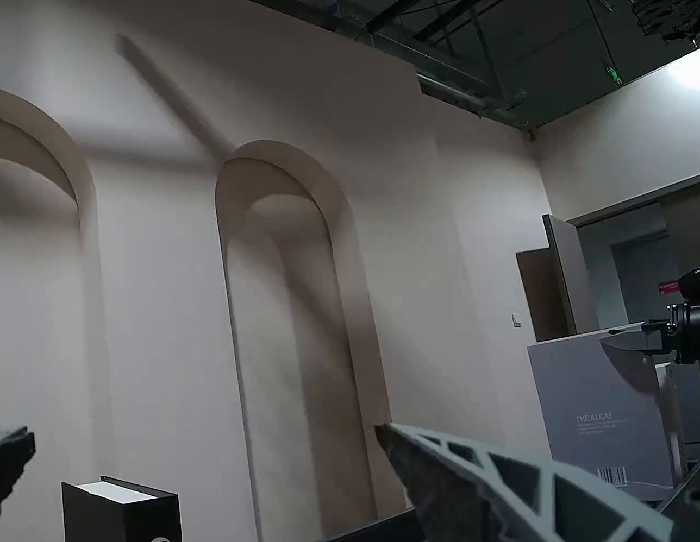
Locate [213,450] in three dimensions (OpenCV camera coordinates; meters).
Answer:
(-0.443, 0.616, 1.733)

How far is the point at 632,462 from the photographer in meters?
0.749

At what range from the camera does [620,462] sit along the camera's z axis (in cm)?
75.9

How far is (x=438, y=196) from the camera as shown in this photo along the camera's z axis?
3.178 m

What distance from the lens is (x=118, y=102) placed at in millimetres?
1845

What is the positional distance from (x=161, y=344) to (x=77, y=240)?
516mm

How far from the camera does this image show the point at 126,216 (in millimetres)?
1745

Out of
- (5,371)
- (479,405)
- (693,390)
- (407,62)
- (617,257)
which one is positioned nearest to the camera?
(5,371)

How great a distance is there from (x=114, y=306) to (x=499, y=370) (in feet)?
8.506

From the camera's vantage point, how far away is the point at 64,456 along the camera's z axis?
1539 millimetres

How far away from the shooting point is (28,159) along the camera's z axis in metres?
1.722

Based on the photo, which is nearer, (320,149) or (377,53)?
(320,149)

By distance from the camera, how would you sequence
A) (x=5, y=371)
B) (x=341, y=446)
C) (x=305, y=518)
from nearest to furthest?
1. (x=5, y=371)
2. (x=305, y=518)
3. (x=341, y=446)

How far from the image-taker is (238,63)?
92.96 inches

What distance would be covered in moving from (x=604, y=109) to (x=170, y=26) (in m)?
3.593

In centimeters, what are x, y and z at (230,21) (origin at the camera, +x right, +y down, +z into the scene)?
(-52.2, -118.3, 240.2)

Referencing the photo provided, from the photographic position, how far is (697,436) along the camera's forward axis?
485.2cm

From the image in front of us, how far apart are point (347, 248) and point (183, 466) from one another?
4.438 ft

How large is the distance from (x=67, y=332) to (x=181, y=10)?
1.509 metres

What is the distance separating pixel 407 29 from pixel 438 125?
1111mm

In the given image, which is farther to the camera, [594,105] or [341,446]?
[594,105]

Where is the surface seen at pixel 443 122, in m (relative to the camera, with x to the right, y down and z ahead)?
(0.684, -1.052, 3.926)

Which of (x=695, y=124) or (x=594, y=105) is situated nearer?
(x=695, y=124)
